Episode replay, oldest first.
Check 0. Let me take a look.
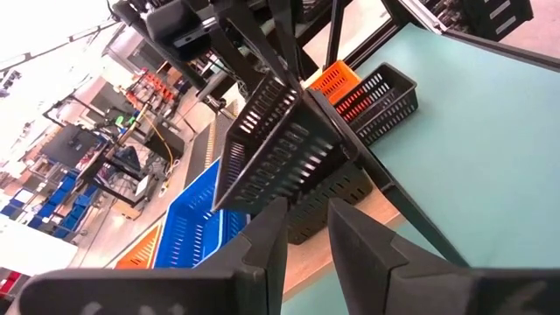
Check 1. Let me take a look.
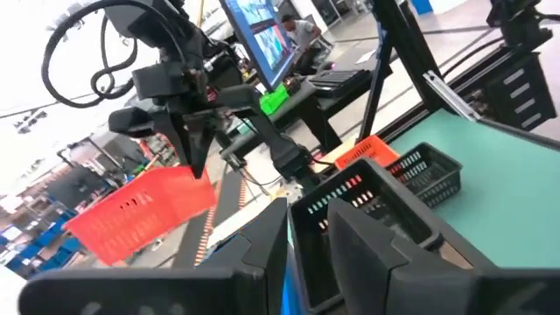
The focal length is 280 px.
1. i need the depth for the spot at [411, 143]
about 640 mm
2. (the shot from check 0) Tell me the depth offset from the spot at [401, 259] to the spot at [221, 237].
about 182 mm
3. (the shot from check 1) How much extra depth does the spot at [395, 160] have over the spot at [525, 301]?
about 506 mm
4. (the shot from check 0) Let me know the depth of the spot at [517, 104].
about 354 mm
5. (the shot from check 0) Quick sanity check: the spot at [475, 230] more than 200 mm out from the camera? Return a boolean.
true
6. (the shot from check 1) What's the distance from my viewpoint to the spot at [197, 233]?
about 3239 mm
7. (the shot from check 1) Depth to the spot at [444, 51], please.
about 2924 mm
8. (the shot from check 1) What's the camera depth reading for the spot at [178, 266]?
about 2924 mm
